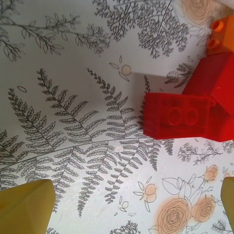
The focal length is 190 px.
(1) Tell me how much farther the gripper must advance to line up with the red lego at <179, 117>. I need it in centimetres. Digits only.
Solution: 5.3
(2) Up or down in my own frame, to aim at the red lego at <179, 117>?
Solution: up
(3) State whether the red lego at <179, 117> appears left or right of the gripper.
Solution: right
